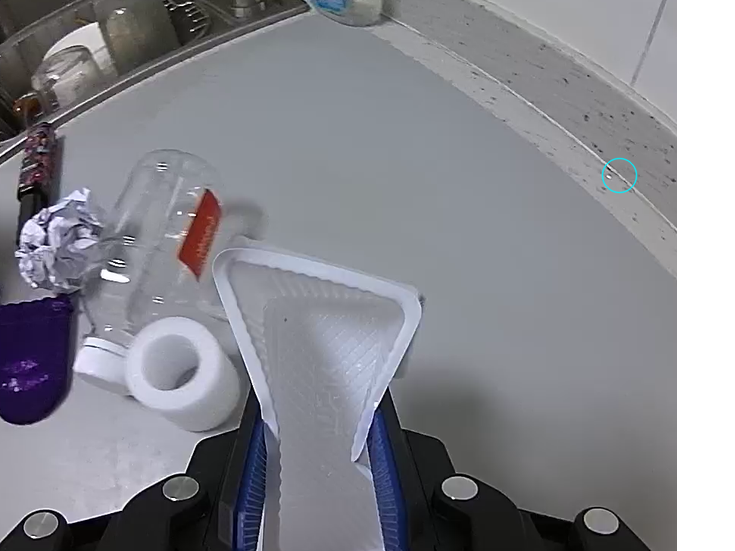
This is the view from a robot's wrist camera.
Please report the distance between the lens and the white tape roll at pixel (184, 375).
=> Roughly 19.6cm from the viewpoint.
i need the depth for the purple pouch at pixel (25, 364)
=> The depth is 22.2cm.
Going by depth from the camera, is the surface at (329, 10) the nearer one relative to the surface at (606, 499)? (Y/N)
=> N
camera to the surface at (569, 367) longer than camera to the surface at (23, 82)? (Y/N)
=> N
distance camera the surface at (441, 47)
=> That's 37.3cm.
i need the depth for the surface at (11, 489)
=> 18.9cm, roughly.
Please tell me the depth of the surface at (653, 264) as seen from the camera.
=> I'd estimate 25.1cm.
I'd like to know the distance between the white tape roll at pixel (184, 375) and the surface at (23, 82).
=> Best guess: 62.1cm.
